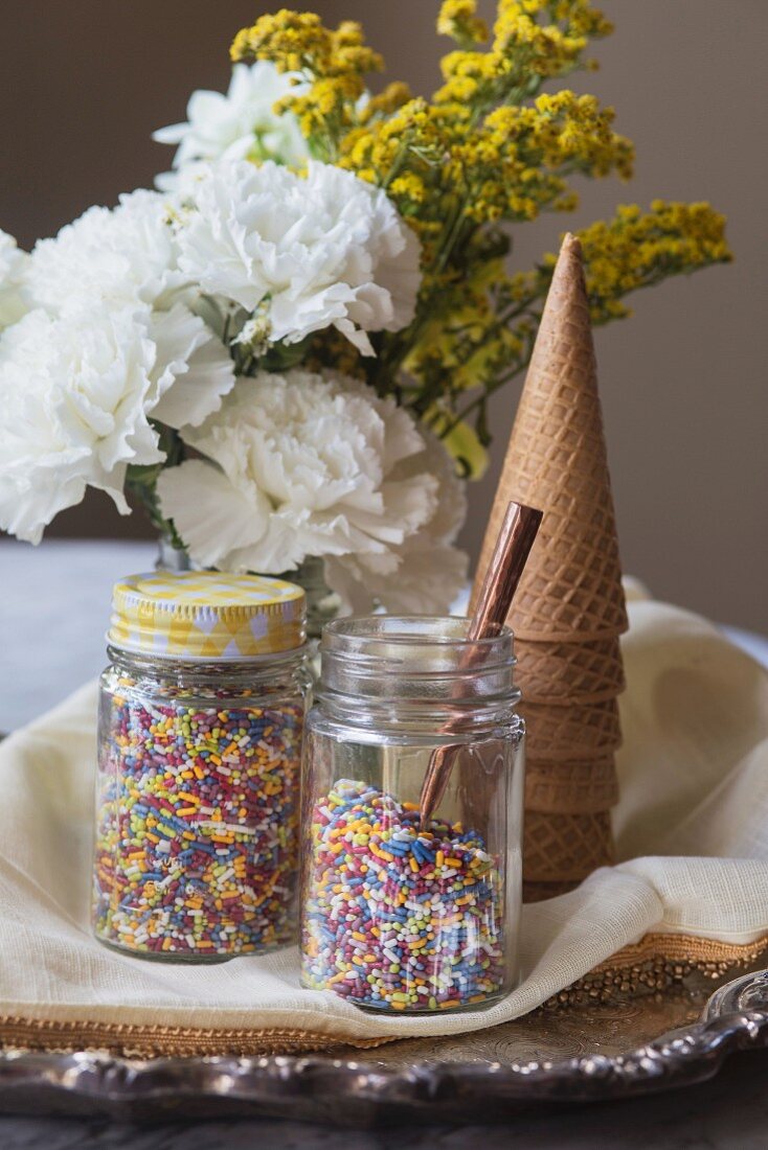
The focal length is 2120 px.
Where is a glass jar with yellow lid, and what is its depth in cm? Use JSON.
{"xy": [199, 765], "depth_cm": 58.4}
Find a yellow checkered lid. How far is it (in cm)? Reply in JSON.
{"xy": [206, 616], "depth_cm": 58.0}
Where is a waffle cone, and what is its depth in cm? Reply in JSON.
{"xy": [562, 478], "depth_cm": 63.8}
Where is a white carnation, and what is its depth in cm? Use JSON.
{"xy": [299, 476], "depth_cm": 62.9}
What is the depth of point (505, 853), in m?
0.58
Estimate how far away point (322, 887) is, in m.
0.57
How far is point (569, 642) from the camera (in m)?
0.64
